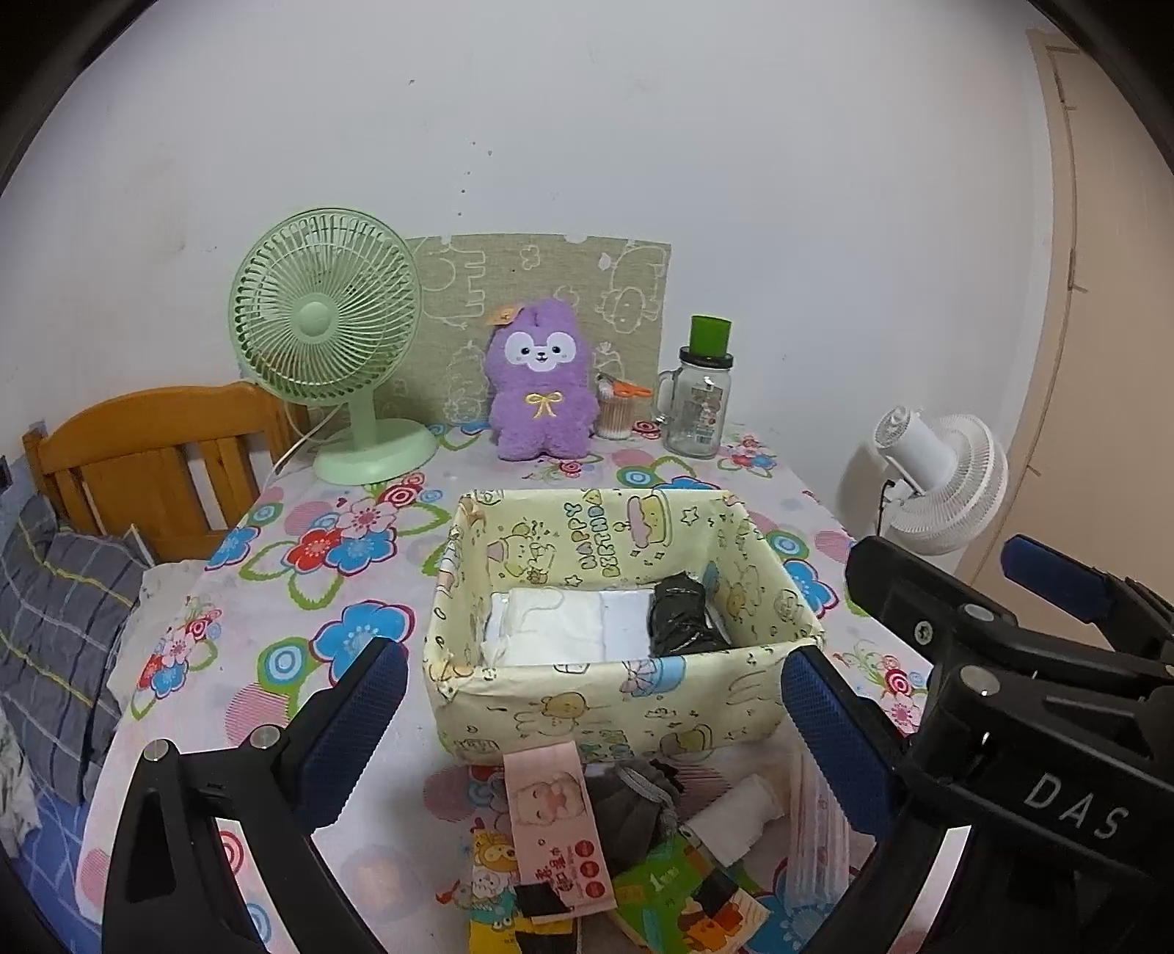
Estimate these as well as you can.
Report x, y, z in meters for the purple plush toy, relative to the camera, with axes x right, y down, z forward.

(-0.064, -0.192, 0.538)

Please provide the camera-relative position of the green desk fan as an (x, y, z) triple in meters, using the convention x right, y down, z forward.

(-0.253, -0.192, 0.341)

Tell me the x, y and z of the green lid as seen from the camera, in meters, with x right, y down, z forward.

(0.149, -0.224, 0.516)

